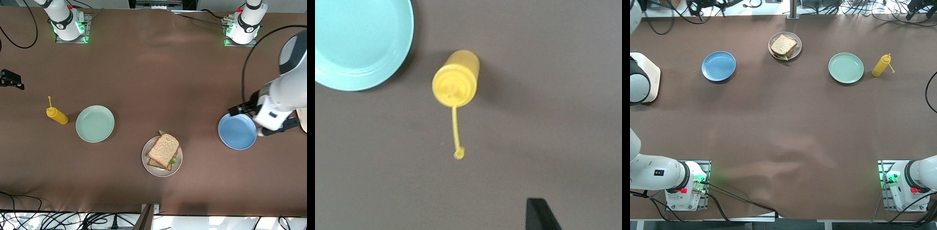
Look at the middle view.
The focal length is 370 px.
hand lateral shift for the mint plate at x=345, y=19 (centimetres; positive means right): -13.1
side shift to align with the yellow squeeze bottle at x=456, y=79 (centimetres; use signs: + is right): 2.4
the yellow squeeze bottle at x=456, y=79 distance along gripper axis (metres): 0.231
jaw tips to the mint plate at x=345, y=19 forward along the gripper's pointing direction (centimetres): 38.7
